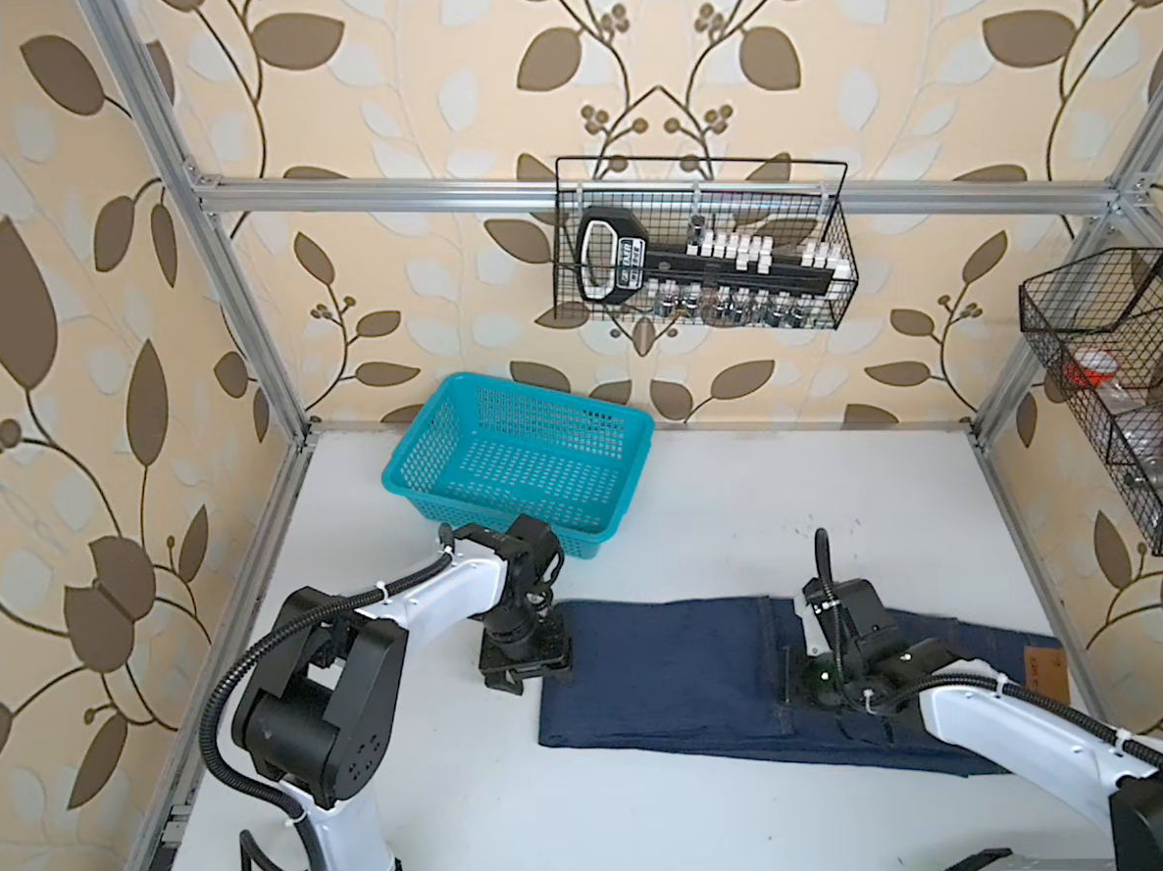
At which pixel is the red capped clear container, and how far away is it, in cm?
(1094, 366), 82.3 cm
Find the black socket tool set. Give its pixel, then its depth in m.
(703, 274), 0.860 m
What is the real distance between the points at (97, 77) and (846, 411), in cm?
112.5
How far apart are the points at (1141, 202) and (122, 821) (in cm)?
144.2
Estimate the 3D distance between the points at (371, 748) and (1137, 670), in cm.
95.7
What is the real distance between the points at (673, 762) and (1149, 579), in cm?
64.7
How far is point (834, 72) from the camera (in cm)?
83.4
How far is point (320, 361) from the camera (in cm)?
116.6
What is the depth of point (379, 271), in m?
1.03
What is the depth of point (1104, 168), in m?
0.92
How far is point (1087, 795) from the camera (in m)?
0.48
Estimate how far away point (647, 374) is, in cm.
118.8
